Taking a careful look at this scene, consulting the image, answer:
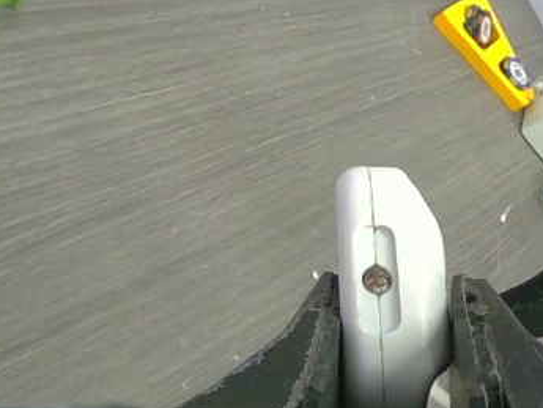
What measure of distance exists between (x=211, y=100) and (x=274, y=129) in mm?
47

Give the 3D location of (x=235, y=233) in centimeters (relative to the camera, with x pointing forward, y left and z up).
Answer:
(42.1, 1.9, -1.8)

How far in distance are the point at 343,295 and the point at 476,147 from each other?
1.709 ft

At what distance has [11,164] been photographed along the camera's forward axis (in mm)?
366

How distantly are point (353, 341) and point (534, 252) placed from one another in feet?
1.74

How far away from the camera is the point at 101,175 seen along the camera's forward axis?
0.39 metres

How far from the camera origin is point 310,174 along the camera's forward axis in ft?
1.56

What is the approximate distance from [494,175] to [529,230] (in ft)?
0.20

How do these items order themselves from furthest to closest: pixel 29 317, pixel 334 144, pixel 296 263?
pixel 334 144, pixel 296 263, pixel 29 317

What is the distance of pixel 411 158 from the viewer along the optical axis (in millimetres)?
543

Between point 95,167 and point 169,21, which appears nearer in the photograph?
point 95,167

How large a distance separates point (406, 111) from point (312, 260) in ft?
0.61

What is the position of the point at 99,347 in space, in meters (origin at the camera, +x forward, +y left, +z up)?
(0.353, 0.080, -0.069)

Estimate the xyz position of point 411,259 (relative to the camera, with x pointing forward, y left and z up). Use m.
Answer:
(0.118, -0.025, -0.010)

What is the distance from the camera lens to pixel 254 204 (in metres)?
0.44

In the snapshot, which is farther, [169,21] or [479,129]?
[479,129]

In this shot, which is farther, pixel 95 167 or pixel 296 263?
pixel 296 263

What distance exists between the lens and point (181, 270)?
15.44 inches

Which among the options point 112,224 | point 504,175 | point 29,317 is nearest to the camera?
point 29,317

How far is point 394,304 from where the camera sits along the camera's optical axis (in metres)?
0.12

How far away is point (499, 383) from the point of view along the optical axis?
82 mm

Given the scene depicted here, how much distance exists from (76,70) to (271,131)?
4.98 inches

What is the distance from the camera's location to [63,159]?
38.2cm
